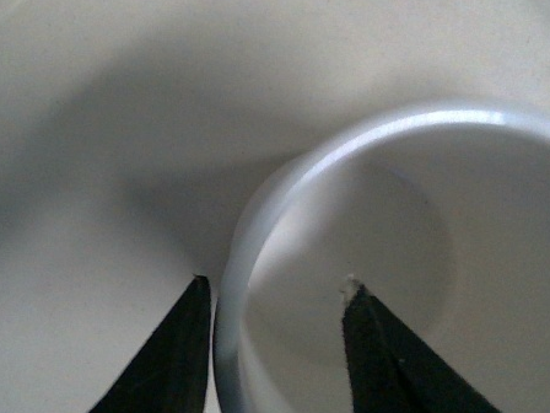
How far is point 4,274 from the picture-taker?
0.543 feet

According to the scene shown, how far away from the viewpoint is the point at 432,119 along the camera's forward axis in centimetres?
9.6

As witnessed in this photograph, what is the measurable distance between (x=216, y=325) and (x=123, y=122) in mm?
101

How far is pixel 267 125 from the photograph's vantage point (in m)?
0.171

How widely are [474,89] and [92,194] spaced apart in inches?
5.45

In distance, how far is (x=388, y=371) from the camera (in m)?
0.078

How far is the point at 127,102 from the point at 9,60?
1.74 inches

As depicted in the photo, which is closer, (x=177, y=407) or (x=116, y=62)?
(x=177, y=407)

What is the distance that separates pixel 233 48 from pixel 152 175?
0.172 ft

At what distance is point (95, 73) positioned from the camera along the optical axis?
16.5cm

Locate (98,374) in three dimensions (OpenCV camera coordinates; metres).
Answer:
(-0.062, 0.059, 0.170)

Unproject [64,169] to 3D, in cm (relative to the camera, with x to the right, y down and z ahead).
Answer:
(-7.4, -1.3, 16.6)

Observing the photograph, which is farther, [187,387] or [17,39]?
[17,39]

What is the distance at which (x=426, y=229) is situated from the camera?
0.571 ft

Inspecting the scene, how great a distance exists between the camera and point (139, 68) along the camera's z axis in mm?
166

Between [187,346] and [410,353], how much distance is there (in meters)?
0.035

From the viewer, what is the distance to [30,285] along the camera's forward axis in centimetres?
16.6

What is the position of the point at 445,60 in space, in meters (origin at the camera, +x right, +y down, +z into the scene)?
(0.059, -0.051, 0.175)

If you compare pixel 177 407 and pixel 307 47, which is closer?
pixel 177 407

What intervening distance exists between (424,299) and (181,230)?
0.088m

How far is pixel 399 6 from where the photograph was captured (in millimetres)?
173
